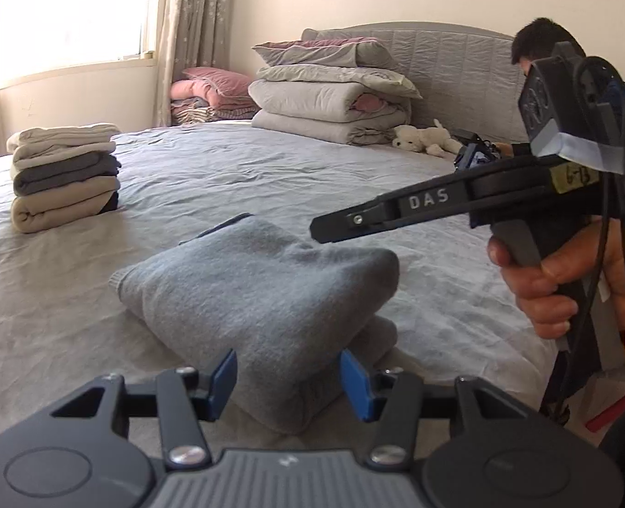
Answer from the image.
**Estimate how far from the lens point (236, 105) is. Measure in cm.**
The camera is 208.2 cm from point (236, 105).

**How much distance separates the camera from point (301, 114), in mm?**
1336 mm from the camera.

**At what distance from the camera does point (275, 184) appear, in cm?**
65.8 cm or so.

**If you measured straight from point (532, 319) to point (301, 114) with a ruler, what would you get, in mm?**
Straight line: 1323 mm.

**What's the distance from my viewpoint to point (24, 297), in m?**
It's roughly 0.260 m from the lens.

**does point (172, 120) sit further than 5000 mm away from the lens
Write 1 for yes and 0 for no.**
0

